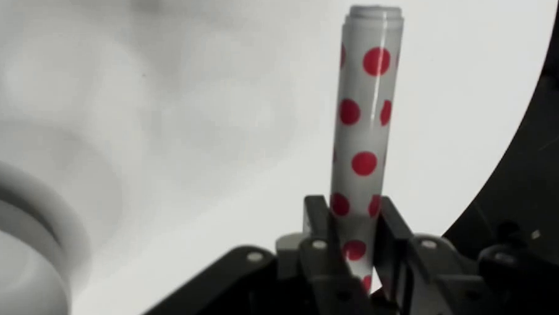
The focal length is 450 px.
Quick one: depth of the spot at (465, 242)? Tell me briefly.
Seen from the camera, the spot at (465, 242) lies at a depth of 1666 mm.
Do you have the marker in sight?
yes
